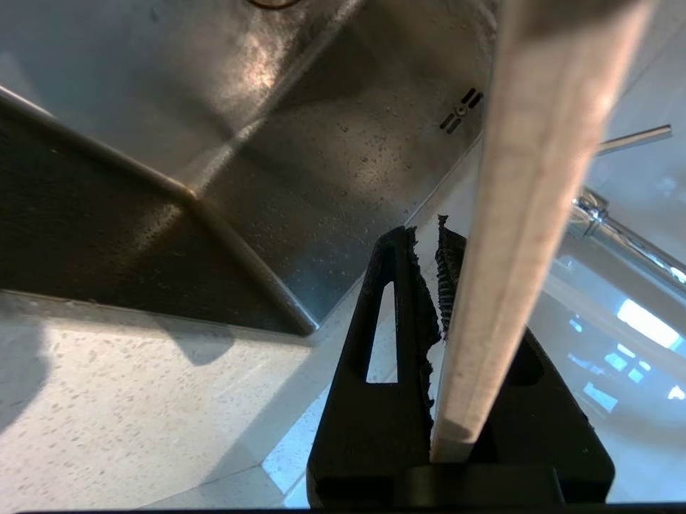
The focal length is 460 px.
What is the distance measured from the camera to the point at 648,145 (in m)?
0.44

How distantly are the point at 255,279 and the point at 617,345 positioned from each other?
1.143ft

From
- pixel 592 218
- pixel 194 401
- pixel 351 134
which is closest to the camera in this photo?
pixel 194 401

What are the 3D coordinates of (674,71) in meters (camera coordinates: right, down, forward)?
(0.348, -0.195, 0.451)

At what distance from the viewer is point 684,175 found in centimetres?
42.7

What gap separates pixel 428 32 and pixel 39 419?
0.43 metres

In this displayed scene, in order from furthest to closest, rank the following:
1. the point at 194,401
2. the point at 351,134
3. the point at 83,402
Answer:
the point at 351,134
the point at 194,401
the point at 83,402

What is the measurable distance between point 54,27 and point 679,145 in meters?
0.54

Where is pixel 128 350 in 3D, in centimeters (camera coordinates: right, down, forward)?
(-10.2, 4.5, 22.9)

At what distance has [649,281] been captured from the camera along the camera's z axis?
1.332 ft

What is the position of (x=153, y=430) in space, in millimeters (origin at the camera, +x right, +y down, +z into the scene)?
(-116, 107, 293)

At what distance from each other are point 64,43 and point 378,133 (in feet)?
0.83

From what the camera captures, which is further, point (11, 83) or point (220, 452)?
point (220, 452)

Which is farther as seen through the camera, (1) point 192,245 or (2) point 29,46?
(1) point 192,245

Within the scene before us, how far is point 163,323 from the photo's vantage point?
0.25 m

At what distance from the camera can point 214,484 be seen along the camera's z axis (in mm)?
425

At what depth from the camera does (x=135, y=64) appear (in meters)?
0.37

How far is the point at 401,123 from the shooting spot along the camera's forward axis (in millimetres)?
440

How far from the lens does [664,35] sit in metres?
0.46

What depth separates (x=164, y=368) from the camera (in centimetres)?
26.1

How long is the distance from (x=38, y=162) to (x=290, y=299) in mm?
215

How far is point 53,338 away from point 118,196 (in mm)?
200

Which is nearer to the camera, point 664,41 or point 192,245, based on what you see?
point 192,245
